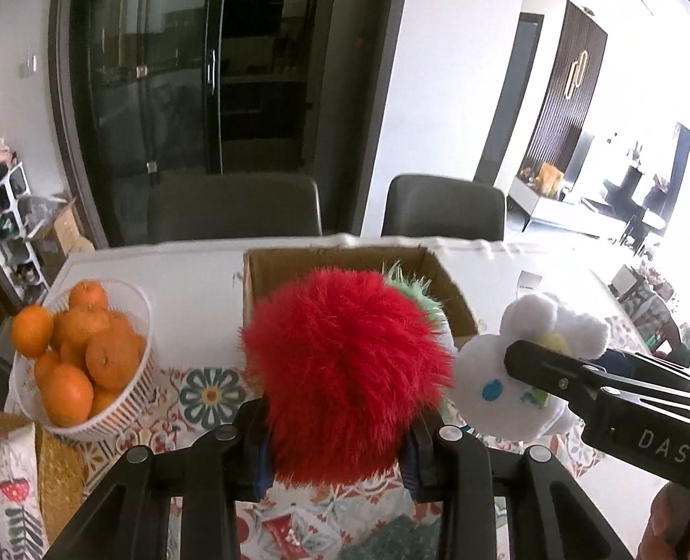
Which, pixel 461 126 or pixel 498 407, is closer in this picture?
pixel 498 407

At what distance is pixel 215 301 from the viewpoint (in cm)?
47.5

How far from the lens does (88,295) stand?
33.3 centimetres

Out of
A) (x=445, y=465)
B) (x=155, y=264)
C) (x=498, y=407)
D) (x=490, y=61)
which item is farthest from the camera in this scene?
(x=490, y=61)

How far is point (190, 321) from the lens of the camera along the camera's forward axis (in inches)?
17.25

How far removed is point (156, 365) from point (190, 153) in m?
1.276

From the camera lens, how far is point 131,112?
1.029 metres

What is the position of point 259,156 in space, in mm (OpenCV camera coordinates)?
(-778, -1152, 2592)

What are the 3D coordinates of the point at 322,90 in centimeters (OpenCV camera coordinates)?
(-10.4, -95.0, 132.2)

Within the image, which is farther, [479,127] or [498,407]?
[479,127]

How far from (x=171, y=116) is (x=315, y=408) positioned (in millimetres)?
1539

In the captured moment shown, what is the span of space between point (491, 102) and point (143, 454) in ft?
5.646

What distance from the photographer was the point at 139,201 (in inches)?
53.19

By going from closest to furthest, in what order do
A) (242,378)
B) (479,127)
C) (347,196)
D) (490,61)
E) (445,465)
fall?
(445,465)
(242,378)
(490,61)
(479,127)
(347,196)

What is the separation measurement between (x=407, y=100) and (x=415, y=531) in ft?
4.816

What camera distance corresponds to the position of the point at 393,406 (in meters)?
0.075

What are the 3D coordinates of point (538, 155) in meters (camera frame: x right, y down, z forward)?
(1.836, -1.211, 2.326)

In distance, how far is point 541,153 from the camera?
7.573 feet

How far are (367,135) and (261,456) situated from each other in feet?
4.765

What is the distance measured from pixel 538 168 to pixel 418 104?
195.7 cm

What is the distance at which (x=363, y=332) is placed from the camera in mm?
80

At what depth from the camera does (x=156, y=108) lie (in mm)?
1063

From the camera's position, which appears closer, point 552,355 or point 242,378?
point 552,355
